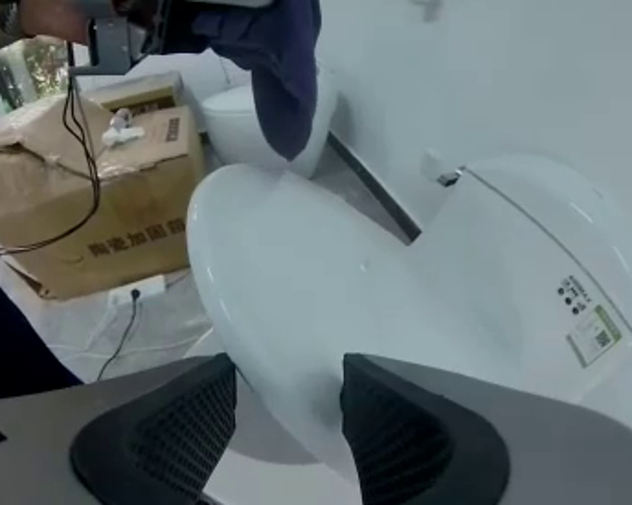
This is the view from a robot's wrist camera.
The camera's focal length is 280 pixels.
Does the gap between the lens and point column 182, row 160 exceed 30 centimeters?
Yes.
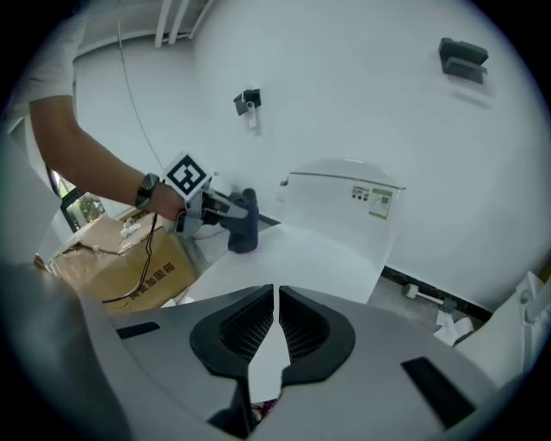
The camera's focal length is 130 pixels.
Does the gap between the lens and point column 380, row 227 exceed 10 centimeters?
Yes.
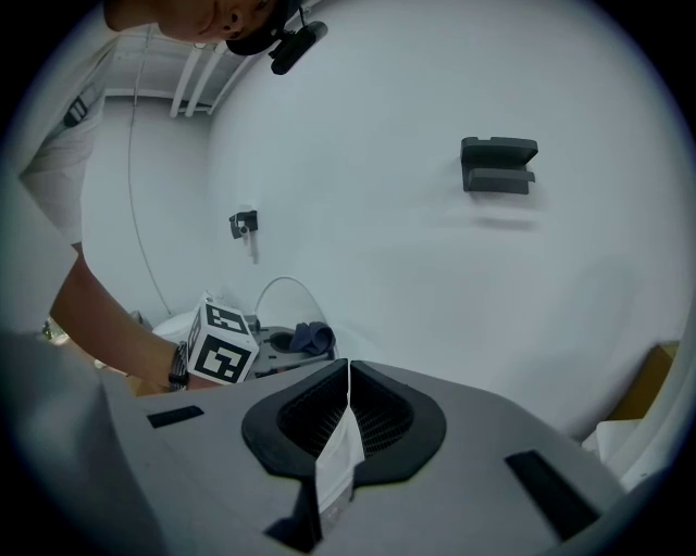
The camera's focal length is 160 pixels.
Does the gap between the lens and point column 452, row 268 exceed 65 centimeters?
No.
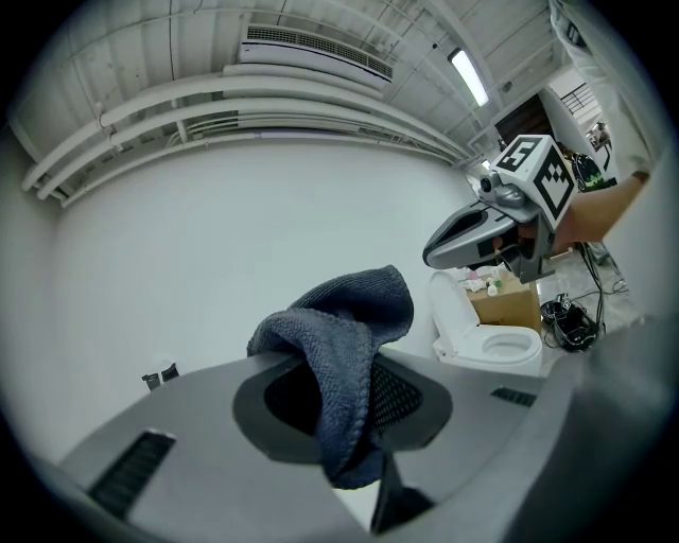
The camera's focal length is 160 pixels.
Does the gap between the lens and point column 430, row 323 exceed 200 centimeters?
No.
